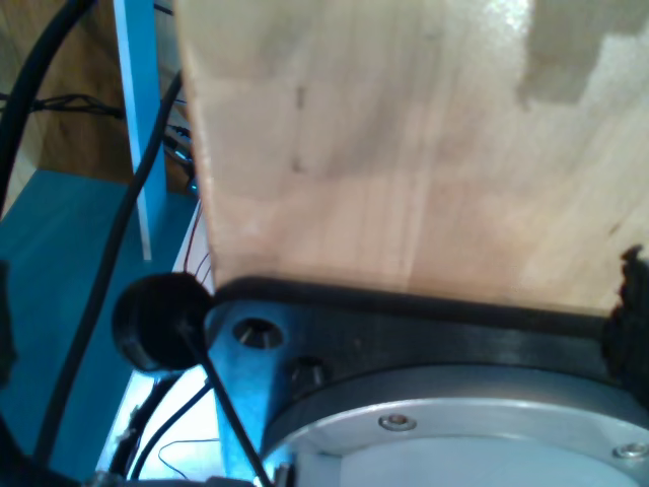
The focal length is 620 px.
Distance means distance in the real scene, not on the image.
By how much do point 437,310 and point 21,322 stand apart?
1.294 metres

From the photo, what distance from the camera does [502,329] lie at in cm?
13.3

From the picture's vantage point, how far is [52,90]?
1.265 m

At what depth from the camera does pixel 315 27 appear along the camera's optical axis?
9.5 cm

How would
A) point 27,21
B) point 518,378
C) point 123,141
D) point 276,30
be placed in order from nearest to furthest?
1. point 276,30
2. point 518,378
3. point 27,21
4. point 123,141

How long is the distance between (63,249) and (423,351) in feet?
4.493

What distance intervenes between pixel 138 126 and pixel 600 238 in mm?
1102

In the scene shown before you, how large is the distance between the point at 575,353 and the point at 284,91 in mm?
84

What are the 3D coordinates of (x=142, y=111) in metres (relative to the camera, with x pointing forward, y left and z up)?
(1.117, 0.323, 0.246)

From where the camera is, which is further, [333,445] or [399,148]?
[333,445]

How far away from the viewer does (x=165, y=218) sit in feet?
4.631

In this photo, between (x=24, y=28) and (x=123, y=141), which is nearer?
(x=24, y=28)

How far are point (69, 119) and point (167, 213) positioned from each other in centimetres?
28.7

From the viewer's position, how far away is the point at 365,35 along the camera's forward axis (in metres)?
0.095

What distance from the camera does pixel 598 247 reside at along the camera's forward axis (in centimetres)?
12.0

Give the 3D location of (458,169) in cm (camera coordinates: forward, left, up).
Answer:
(11.1, -2.5, 1.4)

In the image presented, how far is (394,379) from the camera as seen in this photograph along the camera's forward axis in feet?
0.446

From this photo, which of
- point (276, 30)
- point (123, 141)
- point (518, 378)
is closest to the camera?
point (276, 30)

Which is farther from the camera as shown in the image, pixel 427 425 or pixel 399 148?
pixel 427 425

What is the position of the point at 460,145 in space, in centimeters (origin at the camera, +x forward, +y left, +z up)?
(10.7, -2.4, 1.8)

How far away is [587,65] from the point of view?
3.74 inches

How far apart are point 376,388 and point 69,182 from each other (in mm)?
1495

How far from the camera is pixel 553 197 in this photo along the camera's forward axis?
11.3 cm
